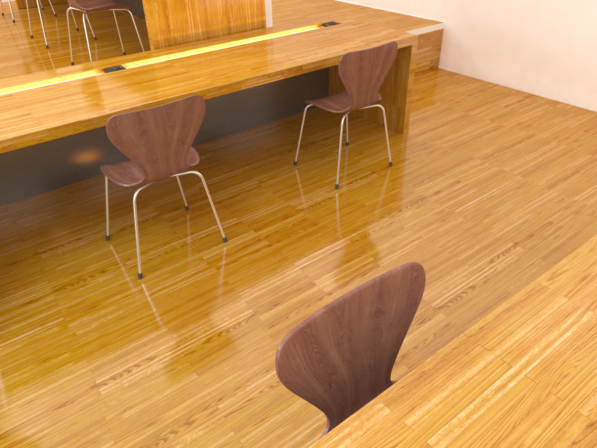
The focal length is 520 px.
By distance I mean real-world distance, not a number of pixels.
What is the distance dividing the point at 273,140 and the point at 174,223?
103 cm

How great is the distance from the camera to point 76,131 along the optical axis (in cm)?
200

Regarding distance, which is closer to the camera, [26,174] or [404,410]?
[404,410]

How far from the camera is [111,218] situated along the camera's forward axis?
2528mm

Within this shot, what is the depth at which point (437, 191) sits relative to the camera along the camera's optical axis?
268cm

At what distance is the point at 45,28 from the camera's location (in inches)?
171

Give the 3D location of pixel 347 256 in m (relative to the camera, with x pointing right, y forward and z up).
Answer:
(0.21, 2.23, -0.14)

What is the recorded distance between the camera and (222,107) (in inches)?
127

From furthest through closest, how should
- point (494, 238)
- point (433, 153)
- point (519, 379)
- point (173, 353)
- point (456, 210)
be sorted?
point (433, 153)
point (456, 210)
point (494, 238)
point (173, 353)
point (519, 379)

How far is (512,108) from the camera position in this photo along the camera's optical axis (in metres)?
3.63

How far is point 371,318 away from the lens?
1.05m

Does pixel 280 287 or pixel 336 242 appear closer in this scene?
pixel 280 287

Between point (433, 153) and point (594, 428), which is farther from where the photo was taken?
point (433, 153)

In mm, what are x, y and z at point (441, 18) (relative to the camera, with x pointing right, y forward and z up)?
(1181, 4268, 1696)

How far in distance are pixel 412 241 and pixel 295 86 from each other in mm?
1655

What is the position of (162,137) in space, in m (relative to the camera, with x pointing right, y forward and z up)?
(-0.51, 1.93, 0.32)

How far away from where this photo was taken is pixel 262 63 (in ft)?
8.43

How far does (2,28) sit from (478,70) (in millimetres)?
3988

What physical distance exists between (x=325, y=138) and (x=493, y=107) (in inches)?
51.6

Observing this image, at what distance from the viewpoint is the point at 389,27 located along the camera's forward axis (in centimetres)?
413

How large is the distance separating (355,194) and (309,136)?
2.57ft

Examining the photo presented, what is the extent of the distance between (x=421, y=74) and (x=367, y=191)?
204 cm

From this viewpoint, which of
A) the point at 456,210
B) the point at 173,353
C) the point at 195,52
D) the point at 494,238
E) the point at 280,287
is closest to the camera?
the point at 173,353
